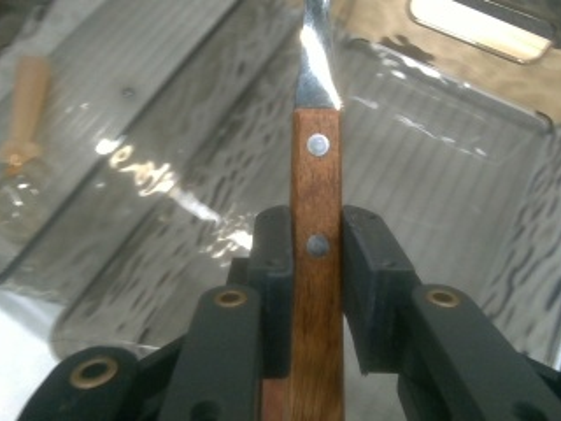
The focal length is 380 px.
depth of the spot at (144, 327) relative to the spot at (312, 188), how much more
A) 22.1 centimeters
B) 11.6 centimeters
B
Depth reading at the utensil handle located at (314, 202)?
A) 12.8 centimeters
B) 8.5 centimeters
B
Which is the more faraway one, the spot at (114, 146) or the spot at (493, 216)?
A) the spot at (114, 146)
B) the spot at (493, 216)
B
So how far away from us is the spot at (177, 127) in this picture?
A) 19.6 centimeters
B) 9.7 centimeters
A
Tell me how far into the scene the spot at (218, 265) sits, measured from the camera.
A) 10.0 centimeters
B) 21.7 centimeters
B
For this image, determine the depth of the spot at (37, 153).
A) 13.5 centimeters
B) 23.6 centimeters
B
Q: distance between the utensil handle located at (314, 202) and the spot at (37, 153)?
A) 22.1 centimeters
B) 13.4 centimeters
A
